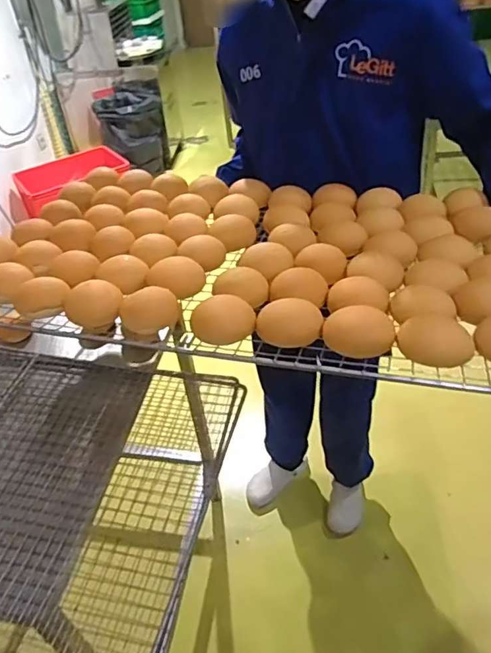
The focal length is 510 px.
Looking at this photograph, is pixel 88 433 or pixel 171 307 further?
pixel 88 433

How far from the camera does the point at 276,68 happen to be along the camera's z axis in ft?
3.07

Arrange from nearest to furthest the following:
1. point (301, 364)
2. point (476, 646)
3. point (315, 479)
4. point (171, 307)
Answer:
point (301, 364), point (171, 307), point (476, 646), point (315, 479)

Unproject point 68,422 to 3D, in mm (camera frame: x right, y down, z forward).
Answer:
(-320, 173, 898)

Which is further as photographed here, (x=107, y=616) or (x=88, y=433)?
(x=88, y=433)

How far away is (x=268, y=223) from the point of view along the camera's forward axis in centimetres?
87.7

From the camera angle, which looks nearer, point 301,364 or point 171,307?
point 301,364

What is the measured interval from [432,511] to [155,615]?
3.944 ft

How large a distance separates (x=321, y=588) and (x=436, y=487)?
48.7cm

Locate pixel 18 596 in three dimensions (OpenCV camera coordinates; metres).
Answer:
(-0.307, 0.365, 0.666)

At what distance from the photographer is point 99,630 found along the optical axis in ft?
2.05

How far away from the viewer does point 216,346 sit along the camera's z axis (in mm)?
624

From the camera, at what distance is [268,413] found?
64.20 inches

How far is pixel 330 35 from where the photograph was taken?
84.8 centimetres

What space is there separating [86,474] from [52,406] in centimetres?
17.3

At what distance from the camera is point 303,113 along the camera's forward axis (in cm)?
94.1

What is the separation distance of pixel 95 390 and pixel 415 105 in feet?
2.57

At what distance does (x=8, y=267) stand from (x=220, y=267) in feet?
1.03

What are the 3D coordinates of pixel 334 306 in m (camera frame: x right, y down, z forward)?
(0.118, -0.027, 0.677)

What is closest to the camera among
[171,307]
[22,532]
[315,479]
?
[171,307]

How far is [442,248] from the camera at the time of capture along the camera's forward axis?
0.76 meters

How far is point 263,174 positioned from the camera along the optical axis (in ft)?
3.53

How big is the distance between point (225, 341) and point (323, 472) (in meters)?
1.19
